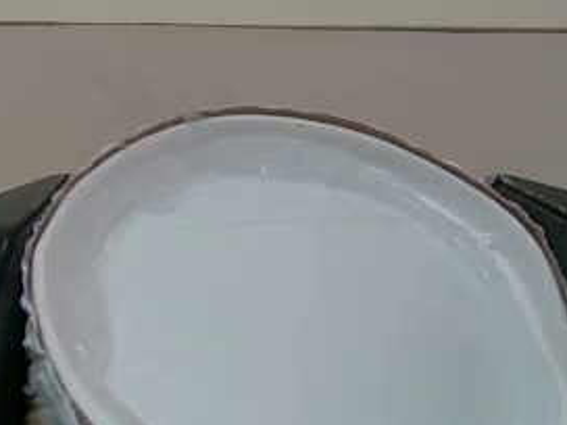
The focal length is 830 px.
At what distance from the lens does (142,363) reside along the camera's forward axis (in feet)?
0.21

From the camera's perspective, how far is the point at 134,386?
0.210ft

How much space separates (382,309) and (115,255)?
0.02 m

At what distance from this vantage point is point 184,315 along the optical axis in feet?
0.23

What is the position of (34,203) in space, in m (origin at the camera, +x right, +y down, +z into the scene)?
(-0.025, -0.001, 0.080)

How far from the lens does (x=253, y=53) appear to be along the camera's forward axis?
264 millimetres

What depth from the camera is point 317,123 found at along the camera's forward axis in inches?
3.38

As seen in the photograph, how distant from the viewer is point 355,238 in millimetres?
79

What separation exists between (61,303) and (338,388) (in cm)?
2.4

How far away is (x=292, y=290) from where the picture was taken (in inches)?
2.91

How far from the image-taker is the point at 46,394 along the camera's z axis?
0.06 meters

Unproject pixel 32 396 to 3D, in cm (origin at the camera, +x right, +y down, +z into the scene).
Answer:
(-2.0, 1.5, 6.6)

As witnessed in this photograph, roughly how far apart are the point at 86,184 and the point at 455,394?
0.04 metres

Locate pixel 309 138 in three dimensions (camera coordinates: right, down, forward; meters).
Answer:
(0.003, -0.008, 0.085)

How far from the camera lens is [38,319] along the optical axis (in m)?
0.07
